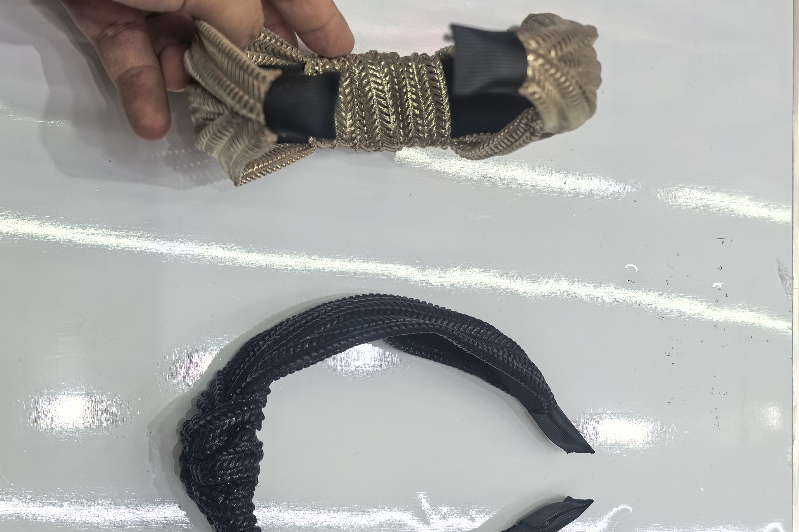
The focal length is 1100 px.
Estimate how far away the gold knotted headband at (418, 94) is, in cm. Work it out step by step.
Endpoints: (188, 105), (595, 94)
Physical size ≈ 13.2 cm
Size in the image = sqrt((595 - 188)^2 + (105 - 94)^2) = 407 px
Distance = focal length * physical size / size in the image = 1100 * 13.2 / 407 = 35.7 cm
